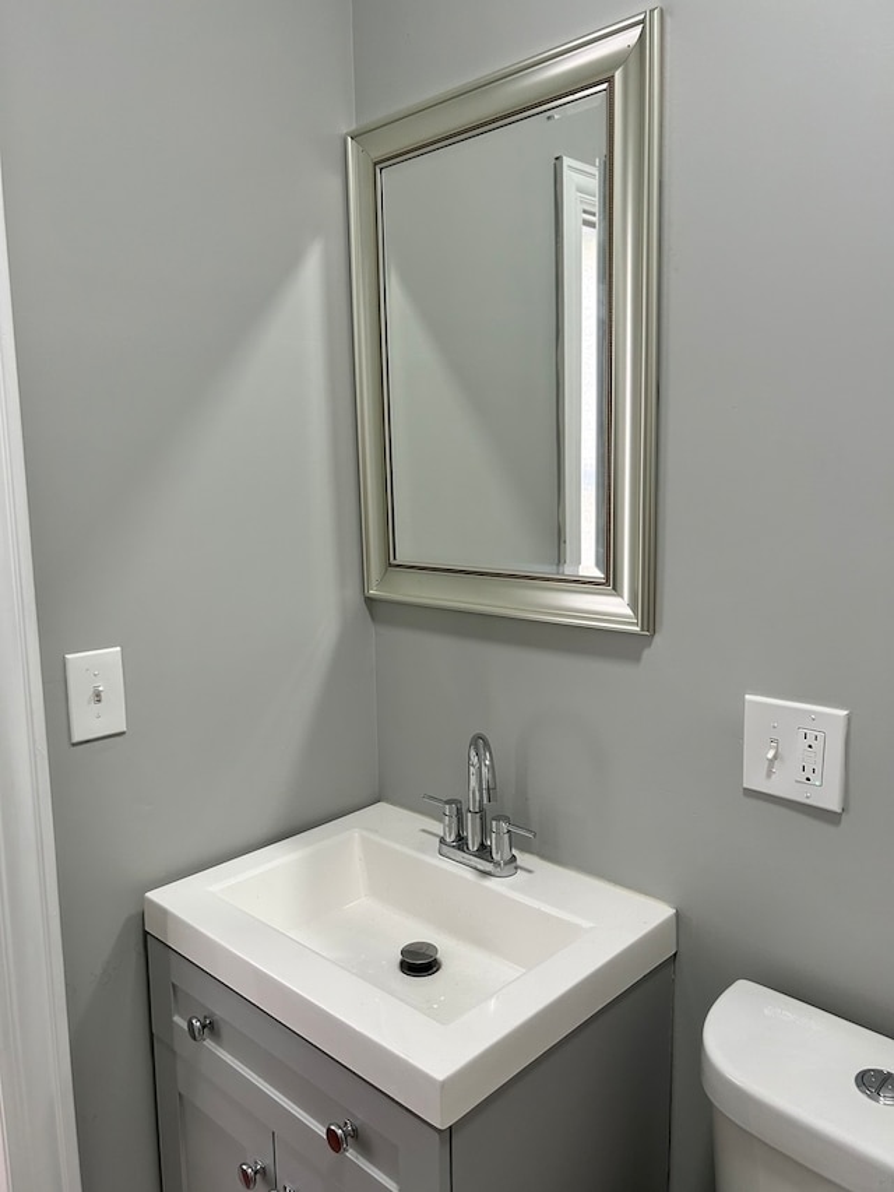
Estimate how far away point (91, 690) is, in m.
1.209
